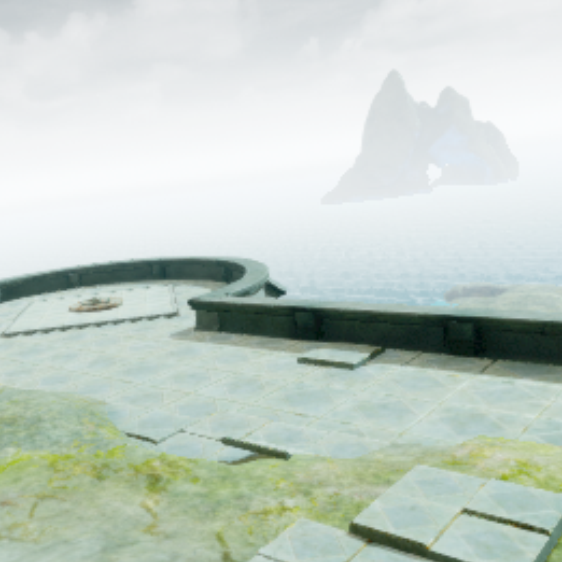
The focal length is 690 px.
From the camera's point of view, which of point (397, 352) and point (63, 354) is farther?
point (63, 354)

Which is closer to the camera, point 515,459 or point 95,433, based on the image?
point 515,459

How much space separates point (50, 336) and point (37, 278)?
28.9 ft

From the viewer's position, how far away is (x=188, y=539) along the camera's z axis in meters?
7.54

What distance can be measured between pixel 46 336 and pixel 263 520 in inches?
554

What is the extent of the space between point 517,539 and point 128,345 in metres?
12.9

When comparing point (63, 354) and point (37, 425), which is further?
point (63, 354)

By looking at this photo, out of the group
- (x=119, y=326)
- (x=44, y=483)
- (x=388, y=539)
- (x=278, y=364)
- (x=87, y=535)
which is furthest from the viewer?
(x=119, y=326)

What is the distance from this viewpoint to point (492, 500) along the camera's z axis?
25.3 feet

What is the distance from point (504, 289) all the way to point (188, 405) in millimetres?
55789

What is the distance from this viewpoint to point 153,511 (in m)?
8.19

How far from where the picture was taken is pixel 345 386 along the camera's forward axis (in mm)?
13970

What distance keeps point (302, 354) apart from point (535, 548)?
379 inches

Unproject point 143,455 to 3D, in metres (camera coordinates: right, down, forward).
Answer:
(-2.07, 2.56, 9.92)

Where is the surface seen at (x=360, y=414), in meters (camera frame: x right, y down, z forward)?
(1.20, 2.30, 12.50)

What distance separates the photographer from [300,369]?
15.2m

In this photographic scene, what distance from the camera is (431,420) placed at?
12064 mm

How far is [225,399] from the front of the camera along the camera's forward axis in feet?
44.8

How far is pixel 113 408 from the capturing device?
13.1 meters

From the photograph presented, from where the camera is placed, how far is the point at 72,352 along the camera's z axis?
712 inches

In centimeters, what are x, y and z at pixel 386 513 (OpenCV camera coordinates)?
(96, 237, 751)

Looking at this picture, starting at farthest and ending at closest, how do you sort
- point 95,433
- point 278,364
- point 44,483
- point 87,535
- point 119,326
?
point 119,326, point 278,364, point 95,433, point 44,483, point 87,535

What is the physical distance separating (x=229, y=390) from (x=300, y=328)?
3.76 metres
